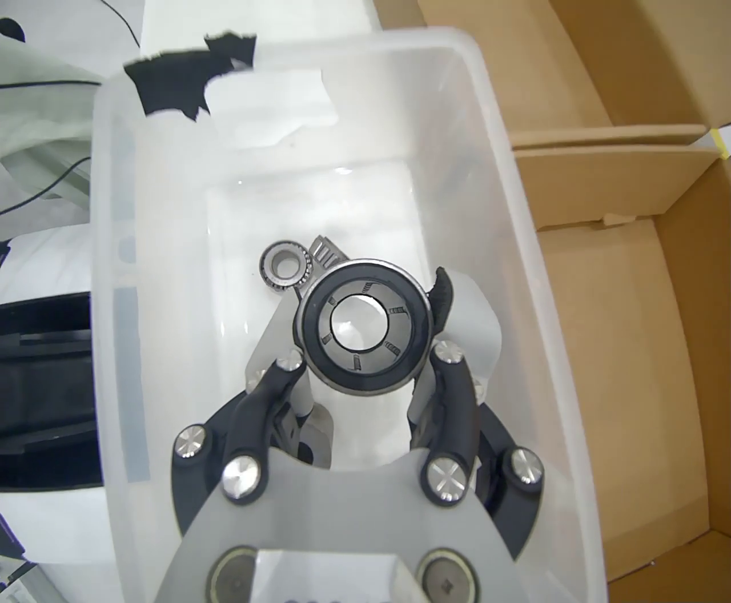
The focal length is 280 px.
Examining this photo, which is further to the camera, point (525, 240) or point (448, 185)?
point (448, 185)

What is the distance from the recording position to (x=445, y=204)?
0.183m

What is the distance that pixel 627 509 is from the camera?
0.597ft

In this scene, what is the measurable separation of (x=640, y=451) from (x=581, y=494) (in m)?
0.162

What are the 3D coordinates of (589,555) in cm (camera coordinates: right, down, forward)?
(9.6, 11.0, 9.7)

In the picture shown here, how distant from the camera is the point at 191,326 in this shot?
0.643 feet

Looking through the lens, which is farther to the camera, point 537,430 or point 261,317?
point 261,317

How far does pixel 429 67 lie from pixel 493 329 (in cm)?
14.9

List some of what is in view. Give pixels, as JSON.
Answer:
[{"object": "clear bin", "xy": [115, 371]}]

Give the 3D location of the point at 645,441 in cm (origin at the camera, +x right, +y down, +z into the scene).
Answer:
(22.6, 11.9, 19.1)

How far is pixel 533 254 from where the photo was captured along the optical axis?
0.117 metres

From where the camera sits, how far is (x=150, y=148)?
15.7 centimetres

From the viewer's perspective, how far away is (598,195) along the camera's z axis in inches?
7.36

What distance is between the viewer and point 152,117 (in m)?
0.146

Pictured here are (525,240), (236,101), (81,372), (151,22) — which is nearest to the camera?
(525,240)

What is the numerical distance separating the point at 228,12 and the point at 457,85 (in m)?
0.263

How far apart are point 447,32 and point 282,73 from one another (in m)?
0.089

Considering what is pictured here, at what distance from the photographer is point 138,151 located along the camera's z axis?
0.484ft
